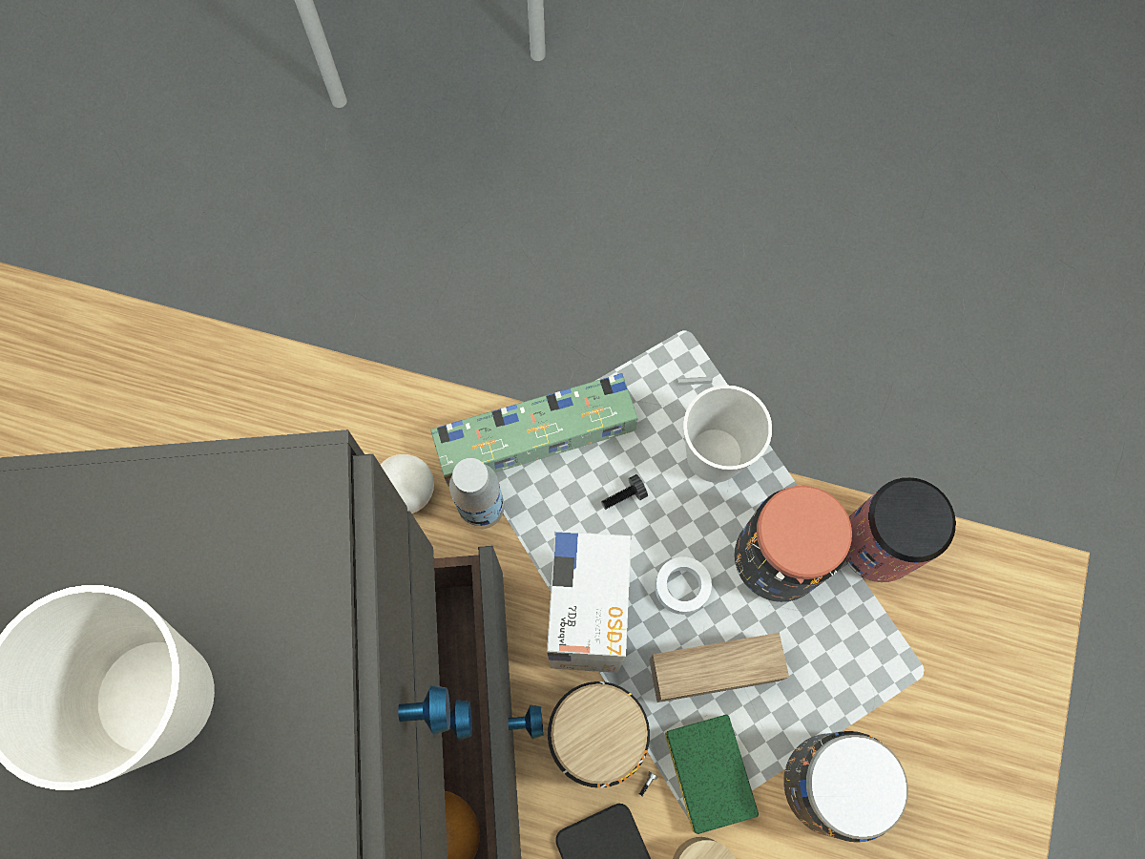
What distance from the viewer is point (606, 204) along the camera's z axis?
6.285 feet

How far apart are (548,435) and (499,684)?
0.839 feet

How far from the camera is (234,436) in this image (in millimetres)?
1045

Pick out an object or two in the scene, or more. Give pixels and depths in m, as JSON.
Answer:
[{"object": "bottle", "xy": [476, 493], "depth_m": 0.916}, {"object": "ball", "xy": [410, 479], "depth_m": 0.975}]

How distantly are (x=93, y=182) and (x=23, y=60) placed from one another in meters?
0.307

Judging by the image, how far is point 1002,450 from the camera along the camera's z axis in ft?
5.833

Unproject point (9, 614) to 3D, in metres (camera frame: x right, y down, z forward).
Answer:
(-0.296, 0.097, 0.564)

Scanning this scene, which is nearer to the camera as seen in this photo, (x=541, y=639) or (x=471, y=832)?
(x=471, y=832)

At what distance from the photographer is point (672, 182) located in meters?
1.929

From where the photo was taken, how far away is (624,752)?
84.2 centimetres

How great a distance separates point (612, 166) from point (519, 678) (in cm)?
119.8

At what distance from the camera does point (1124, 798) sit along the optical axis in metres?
1.615

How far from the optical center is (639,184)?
192.8 centimetres

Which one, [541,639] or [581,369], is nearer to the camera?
[541,639]

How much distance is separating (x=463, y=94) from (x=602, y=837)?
4.778ft

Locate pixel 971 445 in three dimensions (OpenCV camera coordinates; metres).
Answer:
(0.664, 0.026, 1.781)

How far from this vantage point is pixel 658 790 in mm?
947

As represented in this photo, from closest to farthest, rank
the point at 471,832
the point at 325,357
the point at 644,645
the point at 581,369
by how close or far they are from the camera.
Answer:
1. the point at 471,832
2. the point at 644,645
3. the point at 325,357
4. the point at 581,369
